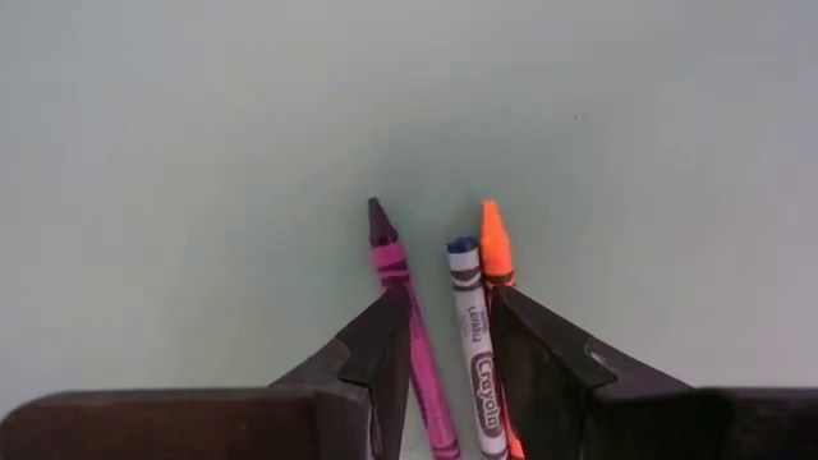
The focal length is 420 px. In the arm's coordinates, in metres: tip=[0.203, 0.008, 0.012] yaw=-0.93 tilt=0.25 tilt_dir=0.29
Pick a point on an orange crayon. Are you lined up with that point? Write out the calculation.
Orange crayon: pixel (495, 244)
Spot straight below the gripper: (432, 276)
Gap right in the image ≈ 0.018 m
Gap up in the image ≈ 0.013 m
Image right, in the arm's axes = (cos(yaw), sin(yaw)) = (cos(-0.93), sin(-0.93)) = (0.598, -0.802)
Image up, in the arm's axes = (-sin(yaw), cos(yaw)) = (0.802, 0.598)
Move = gap right · image right + gap up · image up = 0.018 · (0.598, -0.802) + 0.013 · (0.802, 0.598) = (0.021, -0.007) m
Target = tip + move = (0.203, 0.008) + (0.021, -0.007) = (0.224, 0.001) m
Distance to move = √(0.021² + (-0.007)²) = 0.022 m
Lined up (within 0.02 m)? 0.022 ≥ 0.02, so no
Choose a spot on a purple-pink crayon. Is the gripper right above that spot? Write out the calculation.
Purple-pink crayon: pixel (387, 251)
Spot straight below the gripper: (432, 276)
Gap right in the image ≈ -0.016 m
Gap up in the image ≈ 0.011 m
Image right, in the arm's axes = (cos(yaw), sin(yaw)) = (cos(-0.93), sin(-0.93)) = (0.598, -0.802)
Image up, in the arm's axes = (-sin(yaw), cos(yaw)) = (0.802, 0.598)
Move = gap right · image right + gap up · image up = -0.016 · (0.598, -0.802) + 0.011 · (0.802, 0.598) = (-0.001, 0.019) m
Target = tip + move = (0.203, 0.008) + (-0.001, 0.019) = (0.202, 0.027) m
Distance to move = √((-0.001)² + 0.019²) = 0.019 m
Lined up (within 0.02 m)? 0.019 < 0.02, so yes
